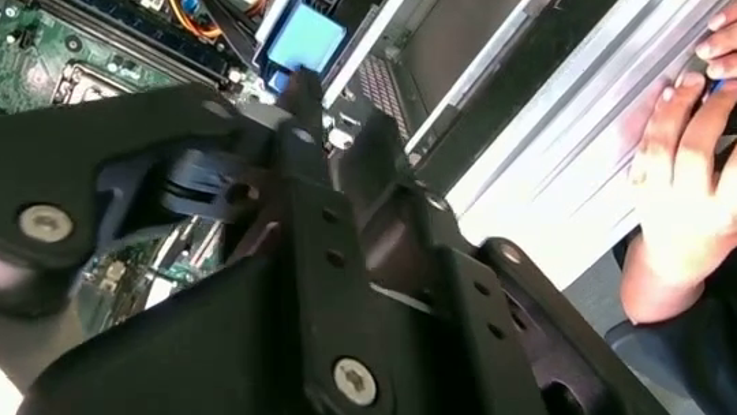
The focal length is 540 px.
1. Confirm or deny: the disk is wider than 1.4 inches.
no
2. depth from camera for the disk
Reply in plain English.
The disk is at a depth of 8.7 inches.
